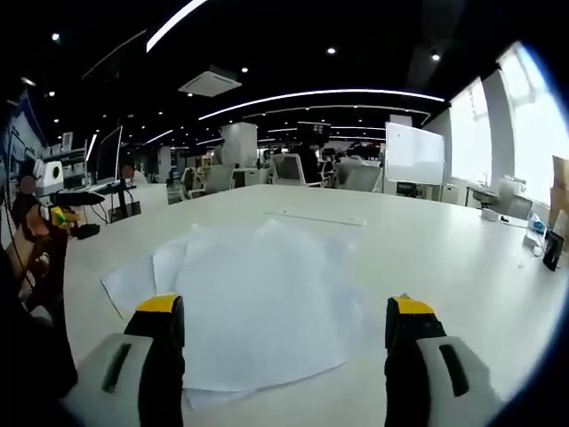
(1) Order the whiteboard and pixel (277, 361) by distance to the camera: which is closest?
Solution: Pixel (277, 361).
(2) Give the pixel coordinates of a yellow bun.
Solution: No yellow bun in this image.
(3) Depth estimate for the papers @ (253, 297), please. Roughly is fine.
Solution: 8 inches.
